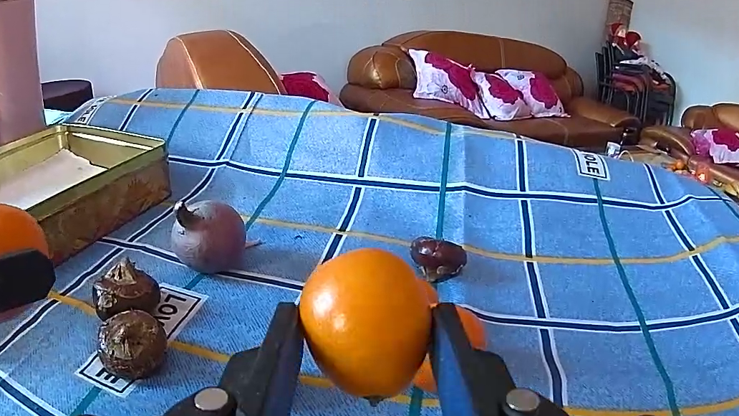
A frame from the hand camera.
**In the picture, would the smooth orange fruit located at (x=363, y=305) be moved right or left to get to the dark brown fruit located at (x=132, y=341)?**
left

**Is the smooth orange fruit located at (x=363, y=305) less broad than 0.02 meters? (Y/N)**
N

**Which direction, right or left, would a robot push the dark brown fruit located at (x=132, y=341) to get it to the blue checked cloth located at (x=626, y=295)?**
right

